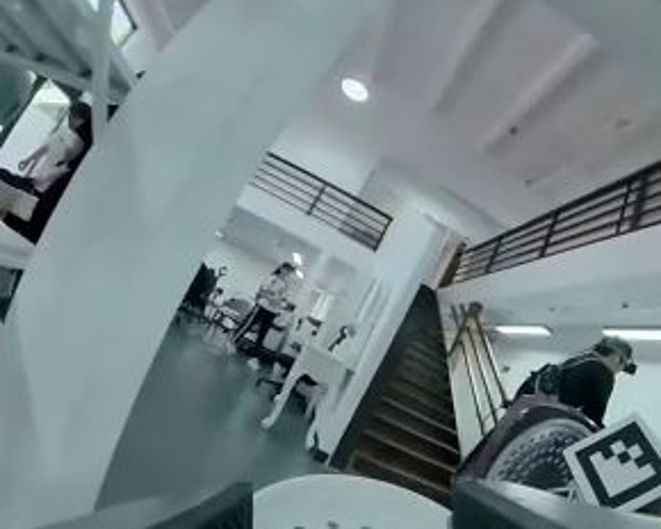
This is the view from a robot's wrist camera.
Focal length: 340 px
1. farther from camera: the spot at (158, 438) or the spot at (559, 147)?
The spot at (559, 147)
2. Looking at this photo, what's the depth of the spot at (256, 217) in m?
About 6.09 m
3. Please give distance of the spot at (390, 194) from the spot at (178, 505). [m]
About 6.73 m
